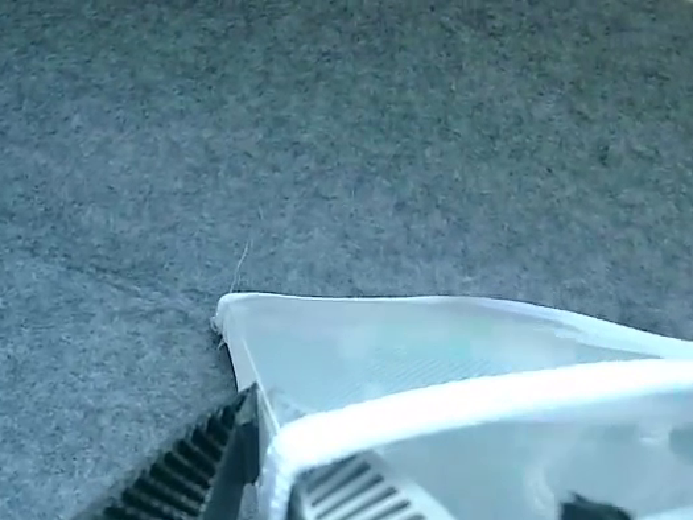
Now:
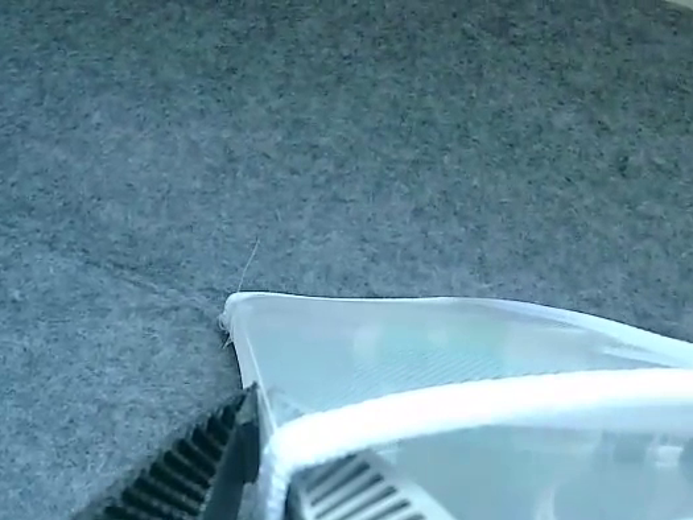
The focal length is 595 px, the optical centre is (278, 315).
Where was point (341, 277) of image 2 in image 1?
[324, 275]
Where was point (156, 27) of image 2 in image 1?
[134, 28]
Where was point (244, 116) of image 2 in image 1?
[225, 115]
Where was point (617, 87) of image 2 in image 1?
[595, 77]
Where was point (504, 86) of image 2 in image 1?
[484, 78]
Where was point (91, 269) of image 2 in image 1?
[74, 275]
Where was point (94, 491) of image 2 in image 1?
[83, 496]
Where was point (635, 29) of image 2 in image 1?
[613, 18]
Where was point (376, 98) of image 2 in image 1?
[356, 93]
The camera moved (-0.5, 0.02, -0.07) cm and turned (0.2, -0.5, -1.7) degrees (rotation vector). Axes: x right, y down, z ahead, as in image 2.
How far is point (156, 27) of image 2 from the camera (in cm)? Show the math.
Match in image 1: (134, 28)
Lens distortion: small
Corrected for the turn = (134, 28) rotated by (-0.2, 0.5, 1.7) degrees = (148, 27)
Shift in x = 148 - 156 = -8 px, too small to triangulate
Depth by eye ≈ 35.7 cm
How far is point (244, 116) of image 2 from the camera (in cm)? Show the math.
Match in image 1: (225, 115)
Lens distortion: small
Corrected for the turn = (225, 115) rotated by (-0.2, 0.5, 1.7) degrees = (236, 116)
Shift in x = 236 - 244 = -8 px, too small to triangulate
Depth by eye ≈ 34.0 cm
